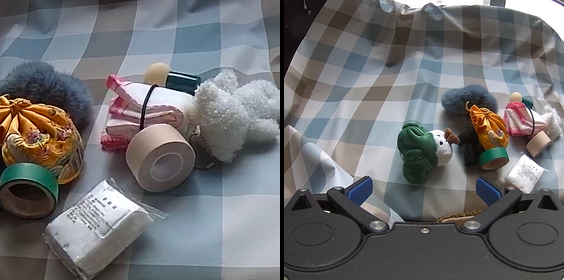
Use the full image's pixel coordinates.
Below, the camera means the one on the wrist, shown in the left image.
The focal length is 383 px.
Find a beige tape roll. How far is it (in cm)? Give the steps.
Position in the image: (160, 160)
Edge pixels: (137, 132), (180, 183)
Size in the image = √((180 - 137)² + (183 - 132)²) = 67 px
True size ≈ 5.2 cm
Depth = focal length · true size / size in the image = 383 · 5.2 / 67 = 29.7 cm
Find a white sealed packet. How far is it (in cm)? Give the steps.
Position in the image: (99, 232)
Edge pixels: (62, 261), (129, 198)
Size in the image = √((129 - 62)² + (261 - 198)²) = 92 px
True size ≈ 6.2 cm
Depth = focal length · true size / size in the image = 383 · 6.2 / 92 = 25.8 cm
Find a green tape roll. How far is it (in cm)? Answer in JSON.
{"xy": [27, 191], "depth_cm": 28.6}
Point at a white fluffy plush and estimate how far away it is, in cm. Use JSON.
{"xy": [241, 117], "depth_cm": 29.9}
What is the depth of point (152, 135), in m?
0.28
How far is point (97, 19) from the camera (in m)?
0.54
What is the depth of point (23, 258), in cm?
27.3
